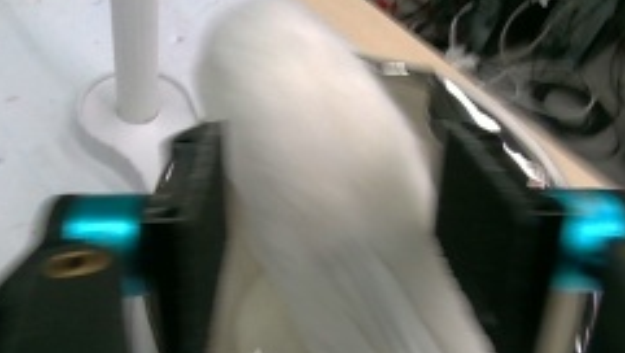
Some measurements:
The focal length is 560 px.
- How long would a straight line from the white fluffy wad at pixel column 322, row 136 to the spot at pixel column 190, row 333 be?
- 4.6 cm.
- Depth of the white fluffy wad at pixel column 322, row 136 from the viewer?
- 11.1 cm.
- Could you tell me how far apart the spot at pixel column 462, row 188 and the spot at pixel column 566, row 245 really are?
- 2.3 cm.
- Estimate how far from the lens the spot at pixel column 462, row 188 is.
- 10.3 cm.
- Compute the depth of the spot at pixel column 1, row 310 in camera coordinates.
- 6.9 cm.
